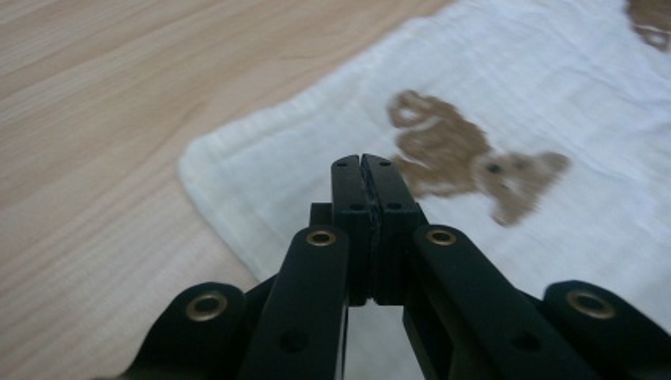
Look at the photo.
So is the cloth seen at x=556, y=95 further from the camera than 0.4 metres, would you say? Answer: no
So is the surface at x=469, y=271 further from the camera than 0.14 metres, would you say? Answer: no
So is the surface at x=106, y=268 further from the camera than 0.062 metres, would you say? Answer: yes
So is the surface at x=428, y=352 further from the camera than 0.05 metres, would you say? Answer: yes
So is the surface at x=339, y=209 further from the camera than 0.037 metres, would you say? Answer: yes
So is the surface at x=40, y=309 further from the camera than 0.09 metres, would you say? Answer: yes
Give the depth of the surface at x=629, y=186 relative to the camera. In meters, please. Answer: 0.148 metres
